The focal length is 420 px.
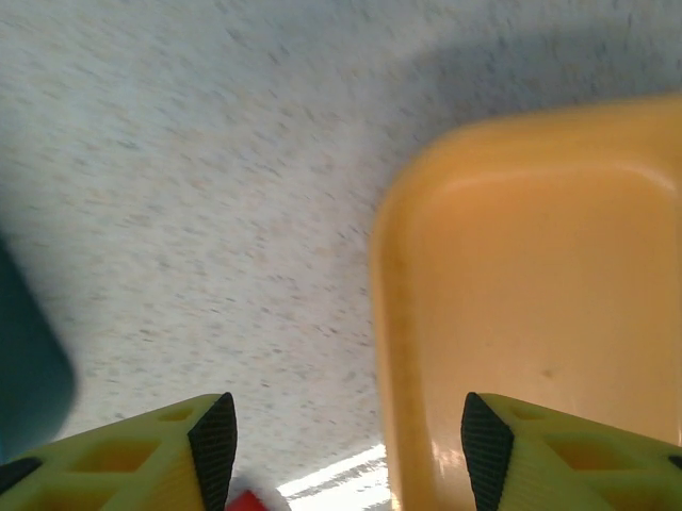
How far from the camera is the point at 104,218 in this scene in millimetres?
243

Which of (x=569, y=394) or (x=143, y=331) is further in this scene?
(x=143, y=331)

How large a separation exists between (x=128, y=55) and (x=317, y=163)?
12.2cm

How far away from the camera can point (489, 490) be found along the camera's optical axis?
0.256 ft

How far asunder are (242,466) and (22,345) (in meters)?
0.152

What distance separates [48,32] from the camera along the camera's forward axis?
9.19 inches

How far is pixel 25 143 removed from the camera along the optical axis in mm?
244

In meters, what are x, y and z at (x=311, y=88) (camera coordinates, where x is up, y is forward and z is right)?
(0.090, 0.218, -0.016)

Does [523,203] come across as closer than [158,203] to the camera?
Yes

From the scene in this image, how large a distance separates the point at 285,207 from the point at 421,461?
0.533ft

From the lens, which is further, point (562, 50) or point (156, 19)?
point (156, 19)

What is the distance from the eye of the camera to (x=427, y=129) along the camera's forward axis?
21.3cm

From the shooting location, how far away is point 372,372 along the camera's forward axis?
0.233 m

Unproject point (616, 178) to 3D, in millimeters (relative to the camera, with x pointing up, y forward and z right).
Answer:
(40, 204, 136)

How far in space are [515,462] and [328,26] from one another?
21.5 cm

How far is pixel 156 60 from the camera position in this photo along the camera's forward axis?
22.7cm

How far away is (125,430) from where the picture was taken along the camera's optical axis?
2.84 inches
